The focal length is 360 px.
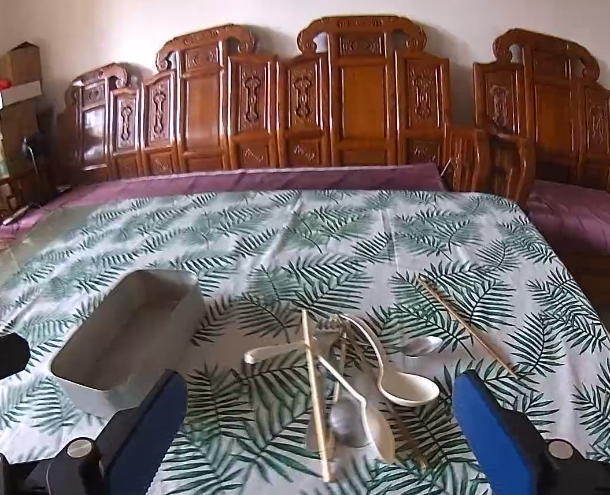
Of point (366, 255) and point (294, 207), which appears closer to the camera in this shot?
point (366, 255)

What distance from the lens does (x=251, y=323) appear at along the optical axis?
0.432m

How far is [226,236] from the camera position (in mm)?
661

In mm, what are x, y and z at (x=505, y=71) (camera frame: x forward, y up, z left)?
(1166, 747, -805)

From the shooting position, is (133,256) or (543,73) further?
(543,73)

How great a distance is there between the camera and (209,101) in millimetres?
1482

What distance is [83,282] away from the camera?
1.839 ft

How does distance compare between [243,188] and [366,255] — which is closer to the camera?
[366,255]

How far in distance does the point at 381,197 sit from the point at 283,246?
0.949ft

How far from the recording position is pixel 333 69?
1.336m

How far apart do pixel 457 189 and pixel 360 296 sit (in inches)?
31.02

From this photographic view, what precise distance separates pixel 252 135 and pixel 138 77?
2.499 ft

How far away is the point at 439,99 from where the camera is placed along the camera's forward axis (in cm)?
127.3

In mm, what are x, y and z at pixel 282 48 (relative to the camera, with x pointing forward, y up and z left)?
(1388, 877, 106)

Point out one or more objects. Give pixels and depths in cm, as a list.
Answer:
- steel fork (337,337): 39.8 cm
- single bamboo chopstick (466,326): 38.8 cm
- cream ceramic soup spoon (402,386): 31.3 cm
- small steel spoon (424,346): 35.9 cm

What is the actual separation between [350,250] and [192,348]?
0.975 ft

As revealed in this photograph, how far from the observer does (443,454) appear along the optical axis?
0.251m

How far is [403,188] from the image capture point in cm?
113.6
